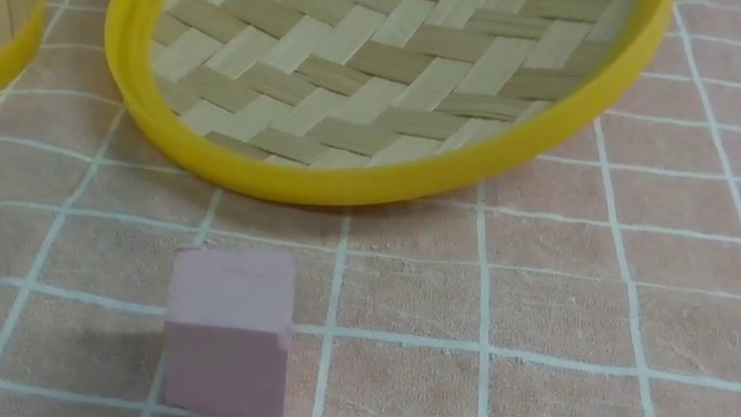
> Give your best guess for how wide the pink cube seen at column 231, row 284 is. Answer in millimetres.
33 millimetres
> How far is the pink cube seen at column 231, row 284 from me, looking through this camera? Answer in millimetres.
275 millimetres
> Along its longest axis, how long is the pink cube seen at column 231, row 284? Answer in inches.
1.8 inches
